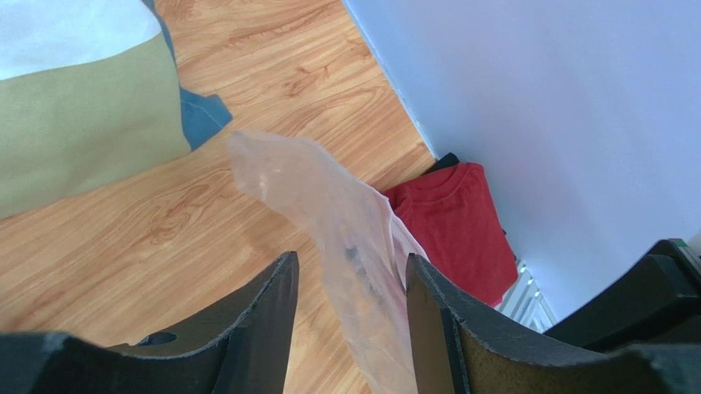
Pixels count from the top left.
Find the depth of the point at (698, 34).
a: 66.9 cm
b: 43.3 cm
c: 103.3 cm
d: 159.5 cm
b
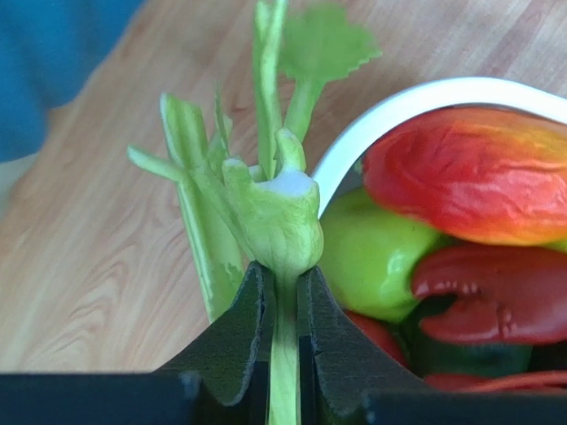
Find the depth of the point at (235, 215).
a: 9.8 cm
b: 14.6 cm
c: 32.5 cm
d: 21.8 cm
b
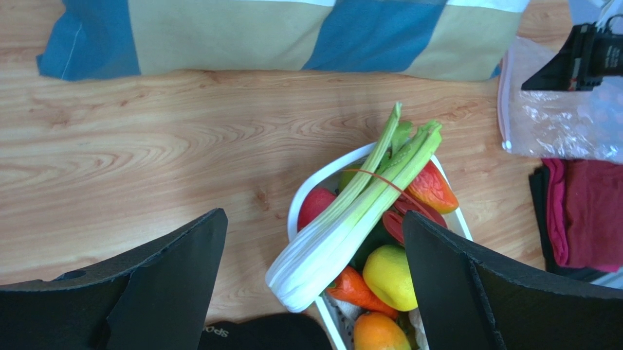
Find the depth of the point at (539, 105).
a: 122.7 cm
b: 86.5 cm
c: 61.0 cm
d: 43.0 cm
c
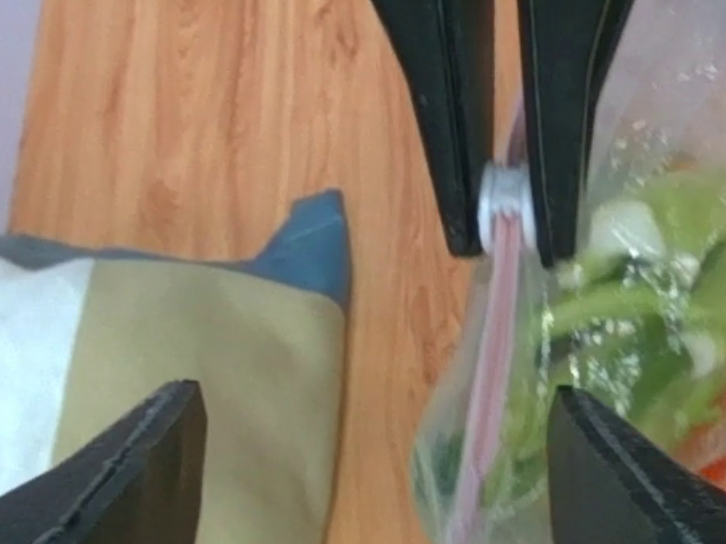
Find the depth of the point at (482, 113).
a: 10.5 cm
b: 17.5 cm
b
